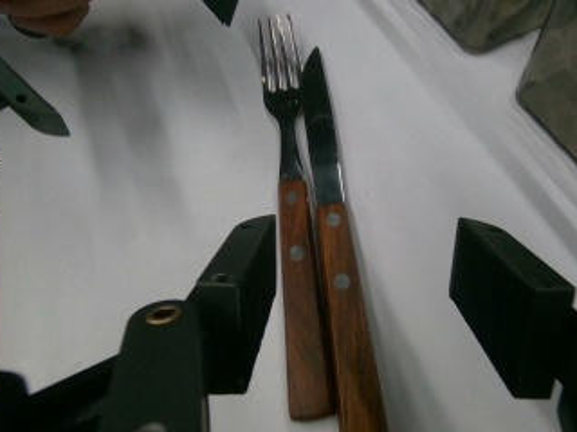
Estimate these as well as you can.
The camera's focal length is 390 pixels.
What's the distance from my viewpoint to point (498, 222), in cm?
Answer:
about 16.0 cm
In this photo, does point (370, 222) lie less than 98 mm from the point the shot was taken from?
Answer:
nope
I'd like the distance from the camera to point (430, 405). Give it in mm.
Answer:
about 133 mm
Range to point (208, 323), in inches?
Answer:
about 2.9 in
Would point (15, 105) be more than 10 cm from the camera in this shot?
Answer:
yep
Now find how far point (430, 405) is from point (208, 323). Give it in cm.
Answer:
about 10.1 cm
